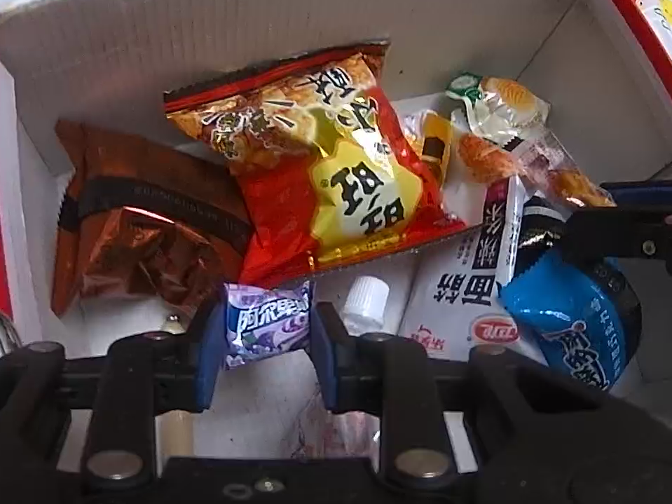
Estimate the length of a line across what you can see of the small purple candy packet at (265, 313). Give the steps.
Real size ~ 2.2 cm
Opposite edges: (265, 289), (266, 359)
Size in the image = sqrt((266 - 265)**2 + (359 - 289)**2) = 70 px
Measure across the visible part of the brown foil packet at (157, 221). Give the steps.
Real size ~ 7.5 cm
Opposite edges: (58, 218), (251, 224)
Size in the image = sqrt((251 - 58)**2 + (224 - 218)**2) = 193 px
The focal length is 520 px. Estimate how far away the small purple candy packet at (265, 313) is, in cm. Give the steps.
Depth = focal length * real size / size in the image = 520 * 2.2 / 70 = 16.3 cm
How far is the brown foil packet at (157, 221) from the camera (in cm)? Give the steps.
Depth = focal length * real size / size in the image = 520 * 7.5 / 193 = 20.2 cm
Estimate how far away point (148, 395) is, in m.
0.080
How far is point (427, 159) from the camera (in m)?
0.217
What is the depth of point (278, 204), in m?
0.196
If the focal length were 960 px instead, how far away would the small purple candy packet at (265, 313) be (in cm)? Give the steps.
Depth = focal length * real size / size in the image = 960 * 2.2 / 70 = 30.2 cm
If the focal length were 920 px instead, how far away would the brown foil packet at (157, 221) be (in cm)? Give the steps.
Depth = focal length * real size / size in the image = 920 * 7.5 / 193 = 35.8 cm
